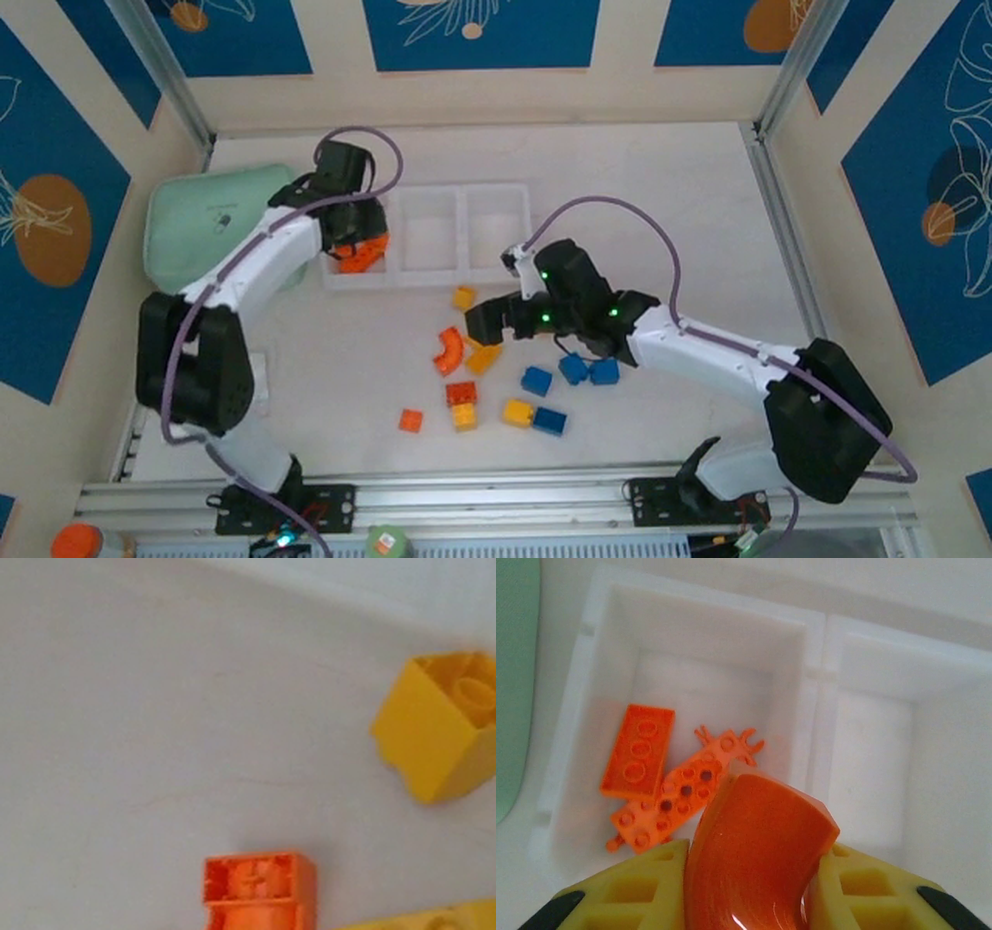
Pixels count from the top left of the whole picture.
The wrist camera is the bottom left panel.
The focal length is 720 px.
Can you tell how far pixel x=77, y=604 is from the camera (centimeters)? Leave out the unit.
32.9
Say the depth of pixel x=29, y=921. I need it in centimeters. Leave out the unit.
27.2
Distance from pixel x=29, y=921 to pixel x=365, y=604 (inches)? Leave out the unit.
6.7
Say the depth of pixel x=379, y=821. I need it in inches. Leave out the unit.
8.9
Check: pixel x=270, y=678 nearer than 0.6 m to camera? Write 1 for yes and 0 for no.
1
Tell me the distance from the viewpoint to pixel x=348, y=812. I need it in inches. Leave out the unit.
9.1
